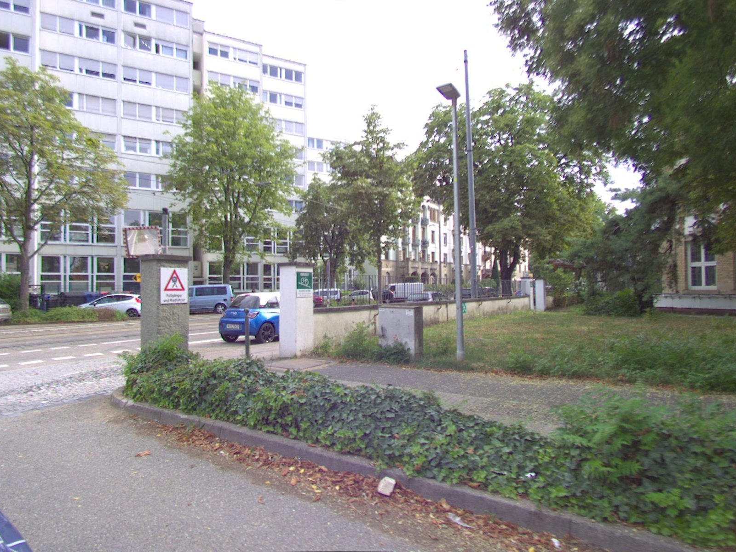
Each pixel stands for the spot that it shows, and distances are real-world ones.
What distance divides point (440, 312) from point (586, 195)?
22.5 meters

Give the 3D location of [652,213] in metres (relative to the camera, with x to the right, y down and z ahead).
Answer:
(9.82, -2.12, 16.43)

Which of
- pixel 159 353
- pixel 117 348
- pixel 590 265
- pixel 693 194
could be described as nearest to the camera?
pixel 159 353

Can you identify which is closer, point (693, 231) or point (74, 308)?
point (693, 231)

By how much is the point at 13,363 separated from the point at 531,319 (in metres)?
15.8

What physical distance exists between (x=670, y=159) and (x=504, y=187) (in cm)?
2347

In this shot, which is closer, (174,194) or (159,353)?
(159,353)

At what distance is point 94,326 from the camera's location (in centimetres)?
2005

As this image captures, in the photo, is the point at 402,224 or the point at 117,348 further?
the point at 402,224

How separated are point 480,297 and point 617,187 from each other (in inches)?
286

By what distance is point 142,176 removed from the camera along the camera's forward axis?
36419 mm

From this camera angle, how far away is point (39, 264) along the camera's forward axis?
32.6 metres

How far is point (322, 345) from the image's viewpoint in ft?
32.1

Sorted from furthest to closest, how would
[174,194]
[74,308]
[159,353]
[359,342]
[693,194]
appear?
[174,194]
[74,308]
[693,194]
[159,353]
[359,342]

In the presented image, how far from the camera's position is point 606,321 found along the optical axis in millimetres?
15824

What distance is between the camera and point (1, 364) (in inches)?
386

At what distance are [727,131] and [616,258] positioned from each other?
12.2 meters

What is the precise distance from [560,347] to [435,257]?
6896cm

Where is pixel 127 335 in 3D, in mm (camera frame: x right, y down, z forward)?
(-8414, 2027, 15595)

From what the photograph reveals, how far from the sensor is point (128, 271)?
39.5 meters

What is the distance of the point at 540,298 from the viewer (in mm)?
27134

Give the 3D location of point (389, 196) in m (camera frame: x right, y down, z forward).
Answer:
(0.94, -3.41, 20.26)

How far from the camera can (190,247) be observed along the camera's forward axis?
38.1 meters
